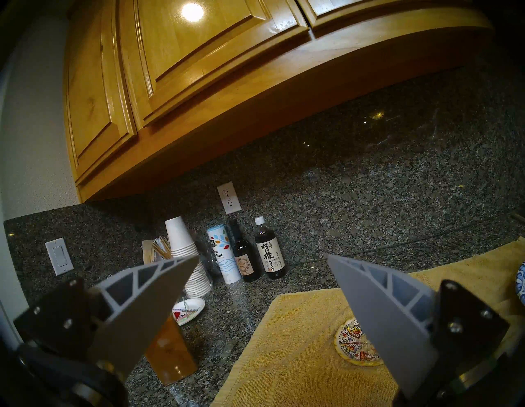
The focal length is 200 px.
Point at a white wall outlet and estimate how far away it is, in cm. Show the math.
Pixel: (226, 192)
Endpoints: (224, 184), (234, 212)
Size in the image = √((234 - 224)² + (212 - 184)²) = 30 px
True size ≈ 11.0 cm
Depth = focal length × true size / size in the image = 200 × 11.0 / 30 = 73.3 cm
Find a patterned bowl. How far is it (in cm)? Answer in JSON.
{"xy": [354, 348], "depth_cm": 27.2}
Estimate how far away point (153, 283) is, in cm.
7.5
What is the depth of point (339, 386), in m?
0.219
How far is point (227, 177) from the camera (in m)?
0.725
